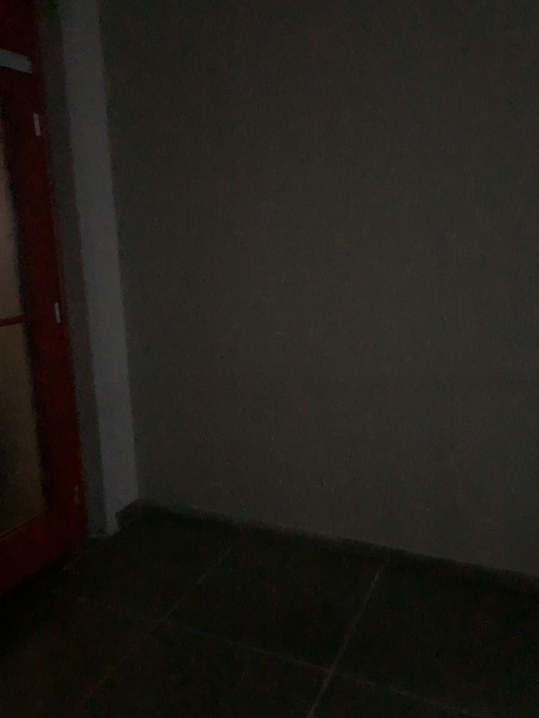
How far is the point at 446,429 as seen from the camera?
93.6 inches

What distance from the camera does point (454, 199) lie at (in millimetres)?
2195

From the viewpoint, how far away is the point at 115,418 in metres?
2.89

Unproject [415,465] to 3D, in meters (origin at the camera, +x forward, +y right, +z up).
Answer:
(2.47, 0.61, -0.48)

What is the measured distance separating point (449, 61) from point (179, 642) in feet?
7.45

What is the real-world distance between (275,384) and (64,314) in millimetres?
984

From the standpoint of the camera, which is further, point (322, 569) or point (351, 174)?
point (322, 569)

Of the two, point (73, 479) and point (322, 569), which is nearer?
point (322, 569)

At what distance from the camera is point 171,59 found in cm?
257

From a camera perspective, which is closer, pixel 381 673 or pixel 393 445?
pixel 381 673

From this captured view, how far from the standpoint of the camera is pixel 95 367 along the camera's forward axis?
278cm

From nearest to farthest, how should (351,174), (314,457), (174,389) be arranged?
(351,174)
(314,457)
(174,389)

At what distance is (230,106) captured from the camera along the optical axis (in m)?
2.50

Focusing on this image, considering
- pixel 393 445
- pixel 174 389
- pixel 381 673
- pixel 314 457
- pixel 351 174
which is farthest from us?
pixel 174 389

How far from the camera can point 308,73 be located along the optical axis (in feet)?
7.64

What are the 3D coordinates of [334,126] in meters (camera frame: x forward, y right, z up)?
(2.33, 0.26, 0.88)

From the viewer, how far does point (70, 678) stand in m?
1.94

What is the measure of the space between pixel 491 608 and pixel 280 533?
972 millimetres

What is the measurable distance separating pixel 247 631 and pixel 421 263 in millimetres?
1515

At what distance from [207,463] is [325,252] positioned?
3.91 feet

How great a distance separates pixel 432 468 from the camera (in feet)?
7.99

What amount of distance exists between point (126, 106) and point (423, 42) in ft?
4.36

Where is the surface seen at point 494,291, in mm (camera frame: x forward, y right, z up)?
(2201, 837, 220)
